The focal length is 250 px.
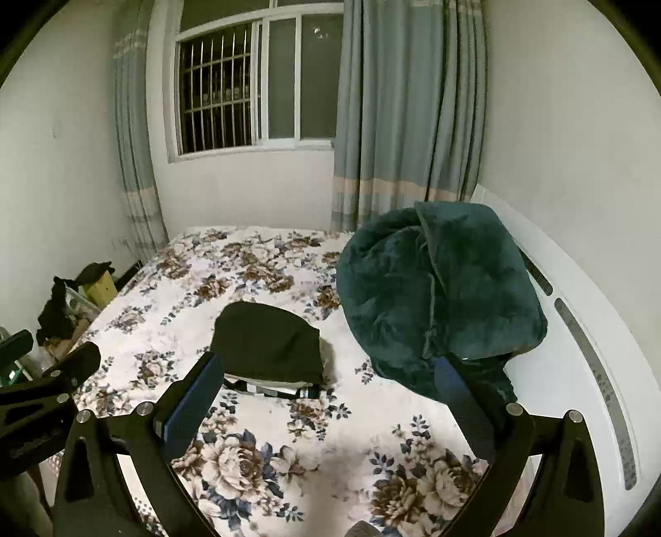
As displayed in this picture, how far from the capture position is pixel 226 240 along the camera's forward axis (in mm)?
1446

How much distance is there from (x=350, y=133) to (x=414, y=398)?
1.36m

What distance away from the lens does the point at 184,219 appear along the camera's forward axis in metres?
1.89

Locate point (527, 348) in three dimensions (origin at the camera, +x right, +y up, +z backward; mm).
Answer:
(694, -253, -676)

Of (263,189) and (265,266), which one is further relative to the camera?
(263,189)

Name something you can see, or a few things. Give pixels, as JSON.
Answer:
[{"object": "white headboard", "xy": [578, 314]}]

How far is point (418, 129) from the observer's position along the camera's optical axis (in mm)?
1261

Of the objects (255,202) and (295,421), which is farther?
(255,202)

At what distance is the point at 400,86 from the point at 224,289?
145.8 cm

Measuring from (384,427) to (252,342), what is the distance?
44.4 cm

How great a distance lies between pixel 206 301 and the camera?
1.01m

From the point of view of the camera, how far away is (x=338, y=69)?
1.23 m

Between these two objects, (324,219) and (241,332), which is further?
(324,219)

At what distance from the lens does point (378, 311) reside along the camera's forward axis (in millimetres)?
835

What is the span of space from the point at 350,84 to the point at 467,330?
1.37 m

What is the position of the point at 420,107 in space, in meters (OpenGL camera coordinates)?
(0.519, 0.999, -1.182)

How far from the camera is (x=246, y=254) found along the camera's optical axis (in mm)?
1314

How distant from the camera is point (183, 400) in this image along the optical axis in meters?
0.08
